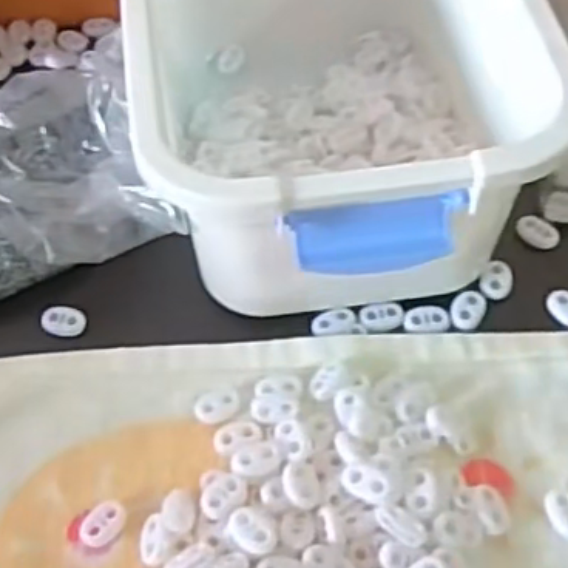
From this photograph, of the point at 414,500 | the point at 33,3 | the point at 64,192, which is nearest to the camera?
the point at 414,500

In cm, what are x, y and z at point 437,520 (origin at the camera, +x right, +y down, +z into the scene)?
(6.4, 10.0, 37.2)

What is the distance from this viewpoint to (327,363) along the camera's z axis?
1.383ft

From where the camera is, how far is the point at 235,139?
0.502 metres

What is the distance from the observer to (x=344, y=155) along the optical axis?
0.488 m

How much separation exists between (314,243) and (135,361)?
0.390 feet

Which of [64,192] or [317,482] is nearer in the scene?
[317,482]

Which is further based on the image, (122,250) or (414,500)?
(122,250)

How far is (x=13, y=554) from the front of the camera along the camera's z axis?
0.372 metres

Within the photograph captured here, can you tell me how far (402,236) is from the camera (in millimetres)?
379

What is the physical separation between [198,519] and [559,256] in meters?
0.235

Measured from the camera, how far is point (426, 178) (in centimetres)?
37.1

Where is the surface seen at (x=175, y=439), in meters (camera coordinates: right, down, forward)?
(-0.052, 0.073, 0.407)

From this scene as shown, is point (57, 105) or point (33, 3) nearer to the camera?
point (57, 105)

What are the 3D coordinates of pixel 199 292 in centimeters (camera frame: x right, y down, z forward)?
(-4.4, 0.4, 45.0)

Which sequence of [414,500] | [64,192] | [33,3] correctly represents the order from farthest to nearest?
[33,3], [64,192], [414,500]

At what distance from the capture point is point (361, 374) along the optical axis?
1.374 feet

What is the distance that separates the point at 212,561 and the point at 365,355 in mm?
126

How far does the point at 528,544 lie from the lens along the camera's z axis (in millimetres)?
378

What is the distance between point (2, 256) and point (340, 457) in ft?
0.669

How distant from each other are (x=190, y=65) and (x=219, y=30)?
29 mm

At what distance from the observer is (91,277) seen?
459mm

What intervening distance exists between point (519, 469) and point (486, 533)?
1.48 inches
